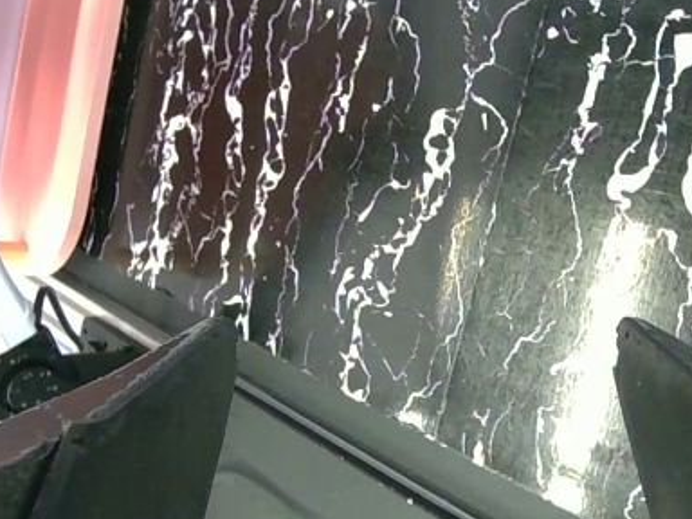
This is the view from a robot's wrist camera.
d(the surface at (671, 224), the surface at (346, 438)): 26.4 centimetres
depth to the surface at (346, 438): 49.3 centimetres
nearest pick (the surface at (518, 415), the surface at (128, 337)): the surface at (518, 415)
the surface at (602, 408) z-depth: 36.4 centimetres
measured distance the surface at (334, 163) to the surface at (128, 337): 28.9 centimetres
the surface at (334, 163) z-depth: 50.9 centimetres
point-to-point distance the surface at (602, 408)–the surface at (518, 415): 5.2 centimetres
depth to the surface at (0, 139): 81.5 centimetres
